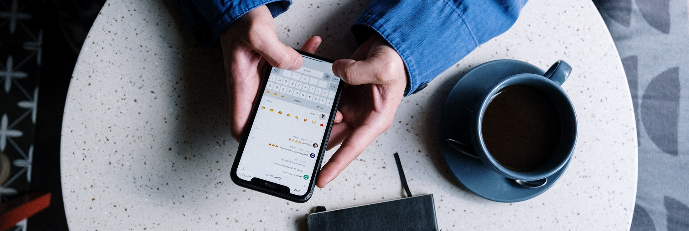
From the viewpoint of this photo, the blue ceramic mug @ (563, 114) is 37.3 centimeters away.
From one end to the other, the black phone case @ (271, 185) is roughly 14.2 centimeters.
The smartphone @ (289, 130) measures 8.2 centimeters across.
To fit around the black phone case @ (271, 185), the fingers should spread 8.0 centimeters.
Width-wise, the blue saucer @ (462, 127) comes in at 13.8 centimeters.
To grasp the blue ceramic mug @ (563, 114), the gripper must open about 9.7 centimeters.
